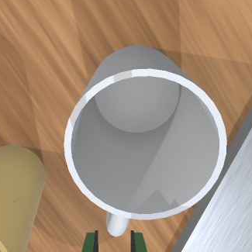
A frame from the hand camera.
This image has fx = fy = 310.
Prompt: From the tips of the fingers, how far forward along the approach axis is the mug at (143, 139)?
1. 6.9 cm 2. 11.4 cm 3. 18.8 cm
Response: 2

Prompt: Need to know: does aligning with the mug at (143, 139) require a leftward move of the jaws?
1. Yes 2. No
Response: 2

